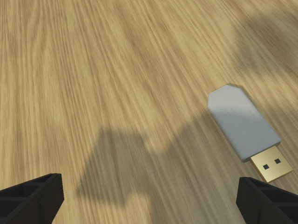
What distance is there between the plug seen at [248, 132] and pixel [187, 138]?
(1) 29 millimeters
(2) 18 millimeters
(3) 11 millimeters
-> 1
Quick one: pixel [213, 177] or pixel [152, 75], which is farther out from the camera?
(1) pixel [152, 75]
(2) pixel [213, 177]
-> 1
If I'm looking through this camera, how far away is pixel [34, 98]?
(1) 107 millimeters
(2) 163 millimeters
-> 2
